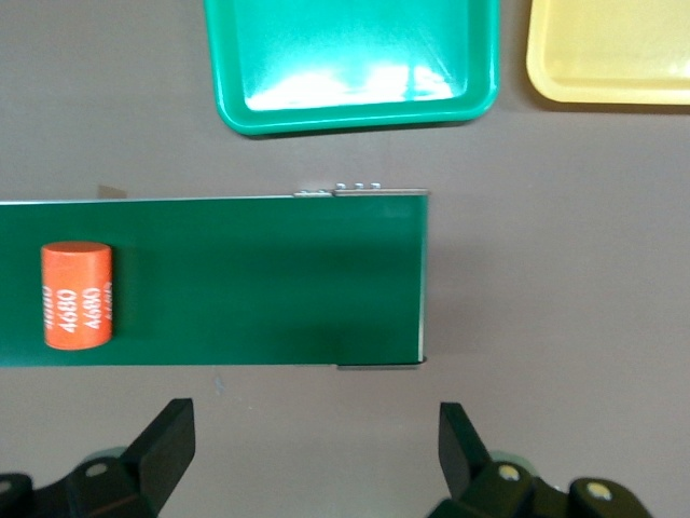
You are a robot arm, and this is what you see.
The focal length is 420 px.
Prompt: Would shoving the orange cylinder @ (78, 267) rightward bring it closer to the middle of the picture?
Response: yes

Prompt: Would tapping the orange cylinder @ (78, 267) from the left move it closer to the middle of the image?
Response: yes

